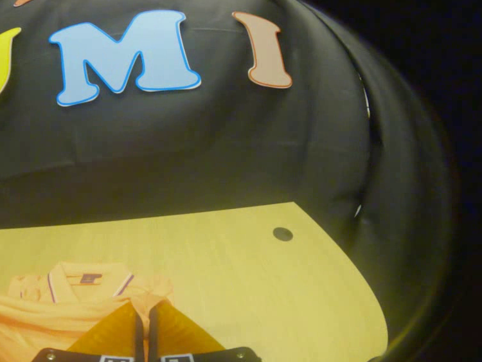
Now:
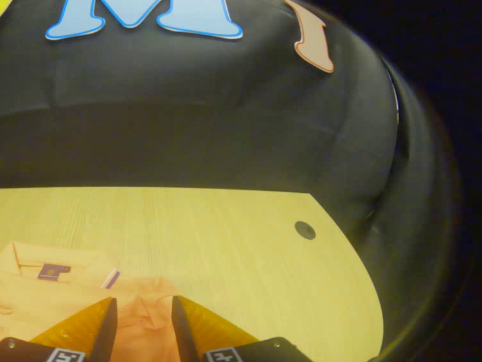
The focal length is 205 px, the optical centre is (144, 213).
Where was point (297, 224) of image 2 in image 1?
[276, 230]
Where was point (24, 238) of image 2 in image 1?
[67, 259]
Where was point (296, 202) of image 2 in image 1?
[274, 212]
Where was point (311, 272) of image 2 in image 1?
[286, 267]
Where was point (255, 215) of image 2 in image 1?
[237, 228]
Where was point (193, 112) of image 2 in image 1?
[176, 157]
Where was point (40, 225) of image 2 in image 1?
[78, 250]
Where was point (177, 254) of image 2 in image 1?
[174, 261]
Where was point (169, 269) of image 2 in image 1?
[168, 271]
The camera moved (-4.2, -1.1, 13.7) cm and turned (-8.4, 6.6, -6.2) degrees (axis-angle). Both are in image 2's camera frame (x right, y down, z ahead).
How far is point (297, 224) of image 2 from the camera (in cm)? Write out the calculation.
Match in image 1: (276, 230)
Lens distortion: too large to triangulate
Depth by eye: about 33.9 cm
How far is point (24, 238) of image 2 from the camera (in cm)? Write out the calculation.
Match in image 1: (67, 259)
Lens distortion: too large to triangulate
Depth by eye: about 27.8 cm
